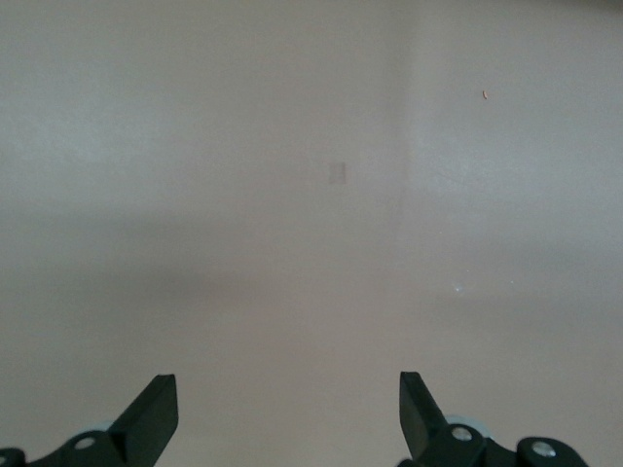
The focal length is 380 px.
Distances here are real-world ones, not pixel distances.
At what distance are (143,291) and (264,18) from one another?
16.28 inches

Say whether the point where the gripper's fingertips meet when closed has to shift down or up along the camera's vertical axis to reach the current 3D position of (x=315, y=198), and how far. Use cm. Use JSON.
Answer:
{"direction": "up", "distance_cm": 11.7}

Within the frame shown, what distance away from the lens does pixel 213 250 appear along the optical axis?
53.9 centimetres

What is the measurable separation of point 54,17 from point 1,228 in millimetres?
295

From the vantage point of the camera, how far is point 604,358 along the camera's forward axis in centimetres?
57.7

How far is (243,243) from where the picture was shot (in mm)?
539

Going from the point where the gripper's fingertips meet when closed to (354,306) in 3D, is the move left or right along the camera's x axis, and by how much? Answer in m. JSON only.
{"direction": "right", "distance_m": 0.070}

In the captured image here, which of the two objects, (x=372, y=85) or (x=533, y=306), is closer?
(x=372, y=85)

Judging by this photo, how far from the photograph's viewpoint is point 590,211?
54.6 cm

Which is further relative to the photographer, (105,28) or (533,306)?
(533,306)

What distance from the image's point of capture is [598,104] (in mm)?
526

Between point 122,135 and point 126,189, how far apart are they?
0.073 m

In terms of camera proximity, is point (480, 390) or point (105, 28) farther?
point (480, 390)

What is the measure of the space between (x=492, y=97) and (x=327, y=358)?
1.449 feet

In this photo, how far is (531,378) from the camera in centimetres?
57.9

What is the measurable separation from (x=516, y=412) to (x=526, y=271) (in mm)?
225

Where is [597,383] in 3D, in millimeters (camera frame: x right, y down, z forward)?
(440, 228, 583)

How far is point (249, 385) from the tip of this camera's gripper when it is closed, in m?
0.444

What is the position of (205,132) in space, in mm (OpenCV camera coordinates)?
(-149, -144, 516)

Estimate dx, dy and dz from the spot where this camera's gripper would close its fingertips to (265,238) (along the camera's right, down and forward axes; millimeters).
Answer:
(-60, -61, 374)

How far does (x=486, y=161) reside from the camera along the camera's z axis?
0.532m

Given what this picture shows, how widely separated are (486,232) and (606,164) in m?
0.196

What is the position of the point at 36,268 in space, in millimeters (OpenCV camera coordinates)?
(-397, 43, 534)

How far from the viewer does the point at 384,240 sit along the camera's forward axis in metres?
0.544

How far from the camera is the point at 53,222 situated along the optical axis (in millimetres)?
526
